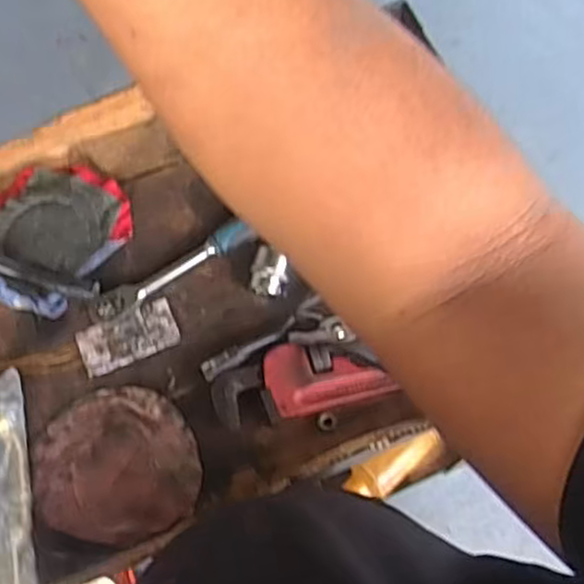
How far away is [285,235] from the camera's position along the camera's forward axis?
0.906 ft

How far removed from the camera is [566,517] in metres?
0.23

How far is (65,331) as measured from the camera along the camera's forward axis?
762mm

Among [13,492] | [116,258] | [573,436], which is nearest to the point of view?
[573,436]

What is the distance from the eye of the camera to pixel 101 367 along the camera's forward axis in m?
0.75

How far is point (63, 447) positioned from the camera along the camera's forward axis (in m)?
0.71

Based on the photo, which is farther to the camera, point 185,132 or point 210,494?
point 210,494

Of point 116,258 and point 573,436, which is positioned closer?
point 573,436

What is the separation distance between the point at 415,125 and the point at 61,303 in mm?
592

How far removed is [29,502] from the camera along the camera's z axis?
68.4 cm

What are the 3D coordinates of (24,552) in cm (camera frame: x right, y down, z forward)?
(-23.6, 22.9, 64.7)

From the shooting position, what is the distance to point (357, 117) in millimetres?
244

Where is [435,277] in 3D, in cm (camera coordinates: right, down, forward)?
(5.1, -0.5, 26.5)

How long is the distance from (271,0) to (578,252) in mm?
134

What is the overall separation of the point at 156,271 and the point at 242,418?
192 millimetres

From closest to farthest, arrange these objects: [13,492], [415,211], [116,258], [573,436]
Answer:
[573,436], [415,211], [13,492], [116,258]

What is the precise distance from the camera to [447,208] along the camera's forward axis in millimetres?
254

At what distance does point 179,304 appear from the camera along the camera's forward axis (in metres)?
0.78

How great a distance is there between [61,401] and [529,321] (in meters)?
0.59

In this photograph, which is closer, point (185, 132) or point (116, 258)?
point (185, 132)

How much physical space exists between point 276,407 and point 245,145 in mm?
478

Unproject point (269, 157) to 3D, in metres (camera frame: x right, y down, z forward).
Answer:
(-0.008, -0.046, 0.254)

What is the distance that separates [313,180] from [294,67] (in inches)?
1.49
